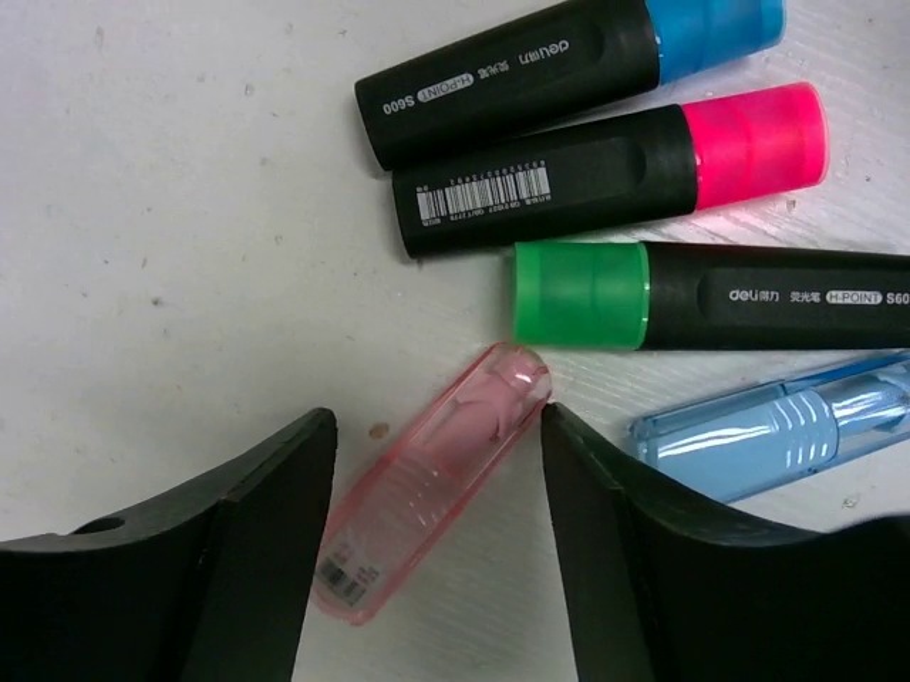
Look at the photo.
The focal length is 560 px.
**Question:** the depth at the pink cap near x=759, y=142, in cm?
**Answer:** 13

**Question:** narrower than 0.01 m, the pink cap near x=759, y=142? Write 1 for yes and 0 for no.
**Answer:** 0

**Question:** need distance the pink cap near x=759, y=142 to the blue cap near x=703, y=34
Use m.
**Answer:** 0.03

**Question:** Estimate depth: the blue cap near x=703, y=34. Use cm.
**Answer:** 13

